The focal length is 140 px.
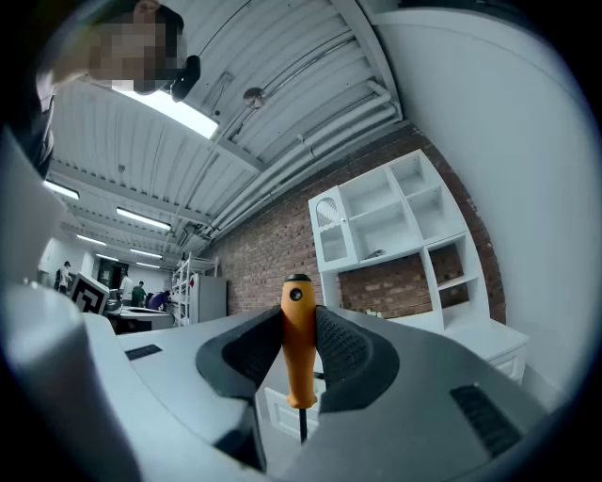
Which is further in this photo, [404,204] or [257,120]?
[257,120]

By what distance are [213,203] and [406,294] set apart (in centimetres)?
319.1

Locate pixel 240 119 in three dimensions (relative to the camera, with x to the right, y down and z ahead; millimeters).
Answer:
(-694, -1355, 1266)

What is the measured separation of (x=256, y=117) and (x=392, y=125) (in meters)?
1.561

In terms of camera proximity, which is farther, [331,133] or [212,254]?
[212,254]

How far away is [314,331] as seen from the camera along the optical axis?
10.3cm

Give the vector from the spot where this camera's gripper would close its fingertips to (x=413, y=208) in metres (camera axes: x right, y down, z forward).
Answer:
(0.831, -0.267, 0.764)

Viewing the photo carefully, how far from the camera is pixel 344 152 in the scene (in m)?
1.509

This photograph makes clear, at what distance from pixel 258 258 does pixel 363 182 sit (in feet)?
5.491

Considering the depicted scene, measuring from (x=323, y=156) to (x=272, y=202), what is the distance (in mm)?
1035

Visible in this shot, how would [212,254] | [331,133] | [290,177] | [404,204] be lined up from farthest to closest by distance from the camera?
[212,254] > [290,177] > [331,133] > [404,204]

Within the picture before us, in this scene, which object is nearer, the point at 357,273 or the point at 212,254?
the point at 357,273

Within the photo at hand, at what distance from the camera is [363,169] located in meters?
1.330

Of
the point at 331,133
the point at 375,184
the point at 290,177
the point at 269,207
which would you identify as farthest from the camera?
the point at 269,207

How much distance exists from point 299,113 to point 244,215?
1708mm

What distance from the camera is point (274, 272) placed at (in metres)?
1.751

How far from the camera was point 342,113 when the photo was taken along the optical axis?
4.316 feet

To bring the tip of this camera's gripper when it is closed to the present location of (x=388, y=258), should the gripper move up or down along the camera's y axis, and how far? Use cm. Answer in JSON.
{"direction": "down", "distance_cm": 8.9}

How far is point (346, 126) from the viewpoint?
121.4cm

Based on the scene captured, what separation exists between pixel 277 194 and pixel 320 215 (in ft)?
3.811

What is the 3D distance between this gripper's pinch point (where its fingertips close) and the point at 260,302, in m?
1.944

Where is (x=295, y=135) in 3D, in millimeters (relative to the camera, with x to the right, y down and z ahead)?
(-66, -1287, 1552)

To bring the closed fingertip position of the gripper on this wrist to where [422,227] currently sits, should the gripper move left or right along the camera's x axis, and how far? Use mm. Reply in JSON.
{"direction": "right", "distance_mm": 888}

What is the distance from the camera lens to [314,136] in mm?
1249

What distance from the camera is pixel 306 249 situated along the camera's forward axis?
1.543 m

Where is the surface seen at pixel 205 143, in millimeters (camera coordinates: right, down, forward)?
(-1061, -1045, 1225)

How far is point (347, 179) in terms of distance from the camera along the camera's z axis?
4.682ft
